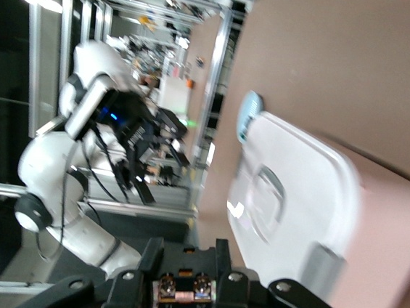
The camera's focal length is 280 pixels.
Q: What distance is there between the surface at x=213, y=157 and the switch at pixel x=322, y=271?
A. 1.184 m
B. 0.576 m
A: A
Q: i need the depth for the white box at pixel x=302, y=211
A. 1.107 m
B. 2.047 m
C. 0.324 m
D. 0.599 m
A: C
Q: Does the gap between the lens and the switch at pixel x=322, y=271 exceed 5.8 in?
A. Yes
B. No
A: A
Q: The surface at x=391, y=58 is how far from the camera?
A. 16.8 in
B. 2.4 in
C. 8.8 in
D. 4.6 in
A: A
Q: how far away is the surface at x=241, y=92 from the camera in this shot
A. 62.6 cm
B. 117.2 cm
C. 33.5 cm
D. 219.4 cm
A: B
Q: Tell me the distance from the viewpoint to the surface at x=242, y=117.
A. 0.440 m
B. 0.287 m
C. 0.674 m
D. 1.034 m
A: D
